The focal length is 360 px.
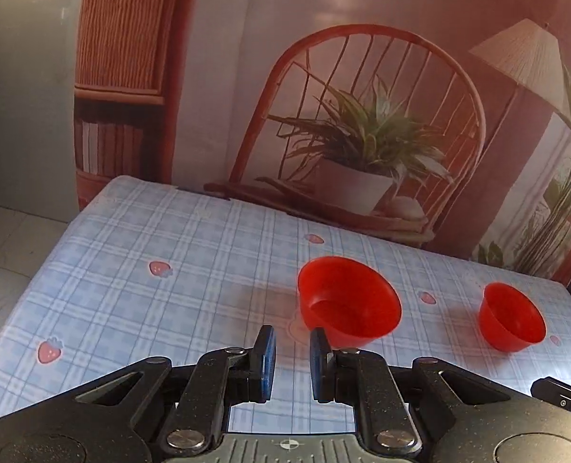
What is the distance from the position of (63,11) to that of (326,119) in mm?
803

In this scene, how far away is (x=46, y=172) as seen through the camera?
99.3cm

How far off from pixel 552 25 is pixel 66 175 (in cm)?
132.7

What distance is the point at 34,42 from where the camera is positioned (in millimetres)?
735

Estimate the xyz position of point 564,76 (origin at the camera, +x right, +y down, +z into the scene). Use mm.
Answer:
(514, -299, 466)

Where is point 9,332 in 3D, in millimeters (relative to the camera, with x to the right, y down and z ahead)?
(-271, 95, 260)

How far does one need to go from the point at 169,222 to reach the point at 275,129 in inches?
9.26

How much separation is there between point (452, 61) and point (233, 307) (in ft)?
1.627

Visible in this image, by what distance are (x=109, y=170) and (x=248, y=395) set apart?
620mm

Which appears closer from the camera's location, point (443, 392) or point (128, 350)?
point (443, 392)

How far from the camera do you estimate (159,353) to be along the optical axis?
30.4cm

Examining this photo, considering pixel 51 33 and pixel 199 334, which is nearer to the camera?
pixel 199 334

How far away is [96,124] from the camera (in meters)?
0.556

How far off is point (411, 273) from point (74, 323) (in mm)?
447

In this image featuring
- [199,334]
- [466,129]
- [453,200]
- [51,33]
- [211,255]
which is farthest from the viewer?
[51,33]

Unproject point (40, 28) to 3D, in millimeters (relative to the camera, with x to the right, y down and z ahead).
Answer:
(-703, -588, 713)

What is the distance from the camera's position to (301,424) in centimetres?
28.2

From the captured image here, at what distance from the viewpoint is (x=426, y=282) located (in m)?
0.501

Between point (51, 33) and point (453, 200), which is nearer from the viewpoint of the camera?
point (453, 200)

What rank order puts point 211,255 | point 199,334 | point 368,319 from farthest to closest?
point 211,255, point 368,319, point 199,334

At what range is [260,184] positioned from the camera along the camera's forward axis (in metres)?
0.638

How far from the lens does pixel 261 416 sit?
280 mm

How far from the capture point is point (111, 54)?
1.591 feet
